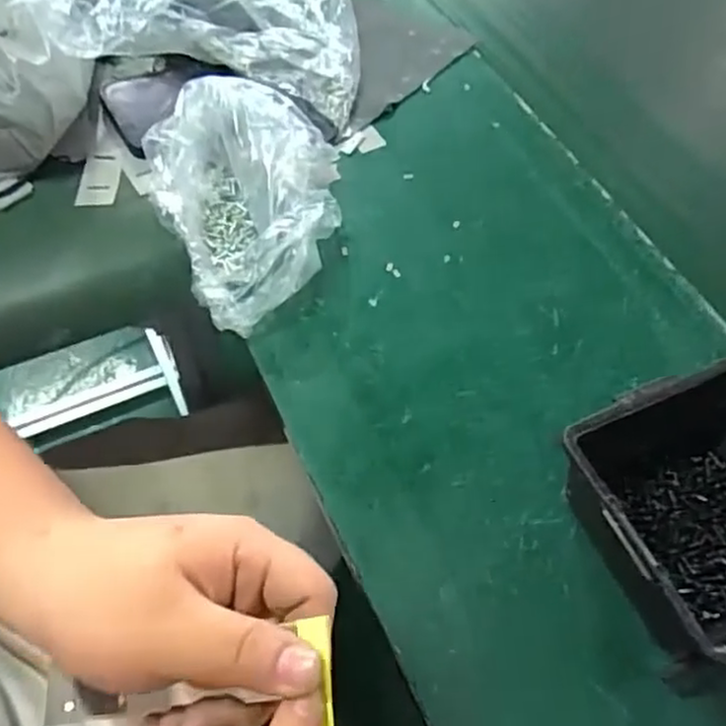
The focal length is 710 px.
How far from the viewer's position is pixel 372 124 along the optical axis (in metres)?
0.546

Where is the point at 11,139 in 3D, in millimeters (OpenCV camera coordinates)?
(-227, -144, 459)

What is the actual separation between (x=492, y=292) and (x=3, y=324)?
1.009 feet

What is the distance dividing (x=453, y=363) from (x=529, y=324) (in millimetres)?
58

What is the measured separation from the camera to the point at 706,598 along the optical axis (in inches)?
13.80

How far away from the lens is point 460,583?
35.7 cm

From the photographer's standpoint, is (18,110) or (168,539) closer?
(168,539)

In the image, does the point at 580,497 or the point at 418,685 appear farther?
the point at 580,497

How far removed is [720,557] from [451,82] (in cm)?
41.4

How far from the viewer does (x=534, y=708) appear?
0.335 metres

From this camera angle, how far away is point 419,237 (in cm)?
48.6

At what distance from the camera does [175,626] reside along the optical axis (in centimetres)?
24.1

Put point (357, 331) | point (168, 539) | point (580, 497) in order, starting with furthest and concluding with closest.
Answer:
point (357, 331) > point (580, 497) > point (168, 539)

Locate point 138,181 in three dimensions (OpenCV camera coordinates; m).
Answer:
(-0.153, -0.124, 0.483)

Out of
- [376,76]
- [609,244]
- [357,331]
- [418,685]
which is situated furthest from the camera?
[376,76]

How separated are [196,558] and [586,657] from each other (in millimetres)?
204

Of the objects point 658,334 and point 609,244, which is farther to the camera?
point 609,244

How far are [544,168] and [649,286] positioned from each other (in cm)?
11.9

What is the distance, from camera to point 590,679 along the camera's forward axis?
0.340 metres

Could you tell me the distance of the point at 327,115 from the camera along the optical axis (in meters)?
0.535

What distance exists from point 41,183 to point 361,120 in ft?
0.771

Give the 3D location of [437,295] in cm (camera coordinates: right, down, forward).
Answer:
(4.9, -4.4, 46.3)

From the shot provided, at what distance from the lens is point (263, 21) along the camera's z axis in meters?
0.567
